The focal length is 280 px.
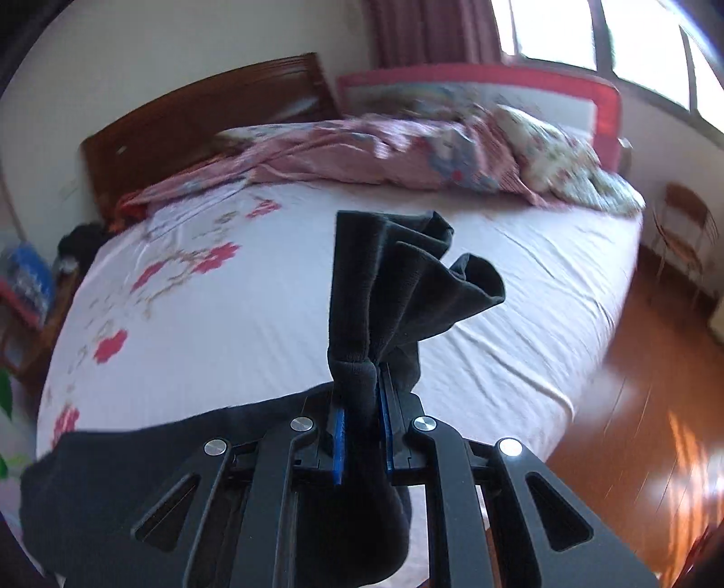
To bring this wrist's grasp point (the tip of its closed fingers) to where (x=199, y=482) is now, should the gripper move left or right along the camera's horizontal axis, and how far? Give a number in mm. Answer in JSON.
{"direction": "left", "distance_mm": 43}

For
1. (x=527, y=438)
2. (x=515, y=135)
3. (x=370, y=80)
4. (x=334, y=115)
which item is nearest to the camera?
(x=527, y=438)

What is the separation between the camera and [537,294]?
1.022 ft

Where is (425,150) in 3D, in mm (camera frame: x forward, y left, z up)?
(535, -138, 334)

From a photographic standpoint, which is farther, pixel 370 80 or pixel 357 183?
pixel 370 80

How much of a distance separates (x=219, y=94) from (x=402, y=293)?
6.604 feet

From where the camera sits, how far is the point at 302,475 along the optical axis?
62mm

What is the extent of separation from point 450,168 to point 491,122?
0.519ft

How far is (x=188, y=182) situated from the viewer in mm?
952

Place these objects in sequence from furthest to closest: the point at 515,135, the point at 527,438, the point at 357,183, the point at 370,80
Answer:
the point at 370,80 > the point at 357,183 > the point at 515,135 > the point at 527,438

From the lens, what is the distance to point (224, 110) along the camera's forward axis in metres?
1.331

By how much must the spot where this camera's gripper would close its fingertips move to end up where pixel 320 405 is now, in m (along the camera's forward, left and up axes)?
(-0.042, 0.015, 0.002)

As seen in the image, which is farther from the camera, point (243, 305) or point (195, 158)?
point (195, 158)

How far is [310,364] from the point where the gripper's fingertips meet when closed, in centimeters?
17.0

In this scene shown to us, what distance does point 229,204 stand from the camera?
76.6cm

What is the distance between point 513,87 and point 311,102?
1.447 metres

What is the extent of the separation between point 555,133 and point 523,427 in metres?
0.637

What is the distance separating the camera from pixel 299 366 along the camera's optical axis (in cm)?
28.8

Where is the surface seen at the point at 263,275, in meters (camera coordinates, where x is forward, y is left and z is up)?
(0.427, 0.158, 0.044)

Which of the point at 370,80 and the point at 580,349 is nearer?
the point at 580,349

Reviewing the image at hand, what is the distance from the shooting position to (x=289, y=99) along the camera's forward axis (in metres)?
1.534

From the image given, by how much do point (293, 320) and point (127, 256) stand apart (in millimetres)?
807

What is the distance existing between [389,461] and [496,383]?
218 mm

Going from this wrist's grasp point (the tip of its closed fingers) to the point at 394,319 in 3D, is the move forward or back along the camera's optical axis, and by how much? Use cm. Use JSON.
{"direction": "back", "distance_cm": 3.2}

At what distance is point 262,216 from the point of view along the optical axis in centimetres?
61.9

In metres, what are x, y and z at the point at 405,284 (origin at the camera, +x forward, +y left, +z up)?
(0.097, -0.015, 0.006)

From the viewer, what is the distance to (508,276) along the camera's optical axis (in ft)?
1.119
